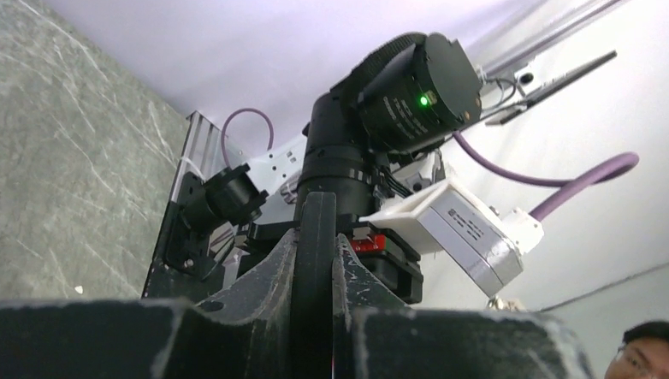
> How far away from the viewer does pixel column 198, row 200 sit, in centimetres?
57.4 centimetres
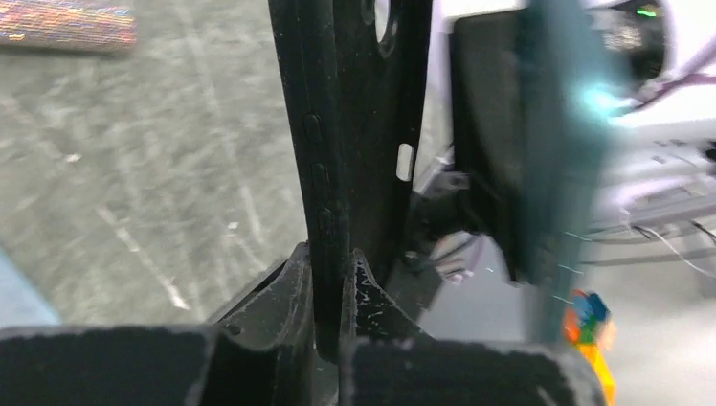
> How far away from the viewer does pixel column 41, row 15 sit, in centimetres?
29.9 centimetres
